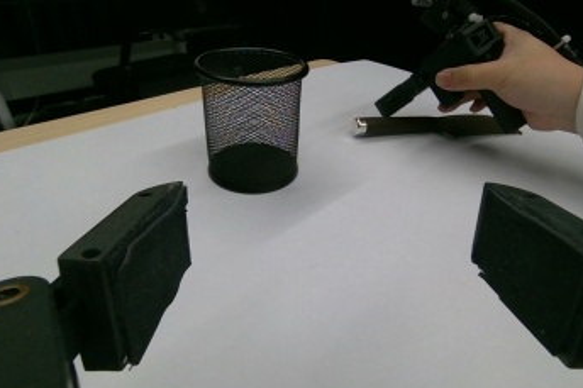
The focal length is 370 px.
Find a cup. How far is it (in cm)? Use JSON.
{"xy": [238, 139], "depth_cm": 28.8}
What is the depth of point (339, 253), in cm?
26.6
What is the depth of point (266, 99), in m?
0.270
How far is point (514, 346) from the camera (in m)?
0.213
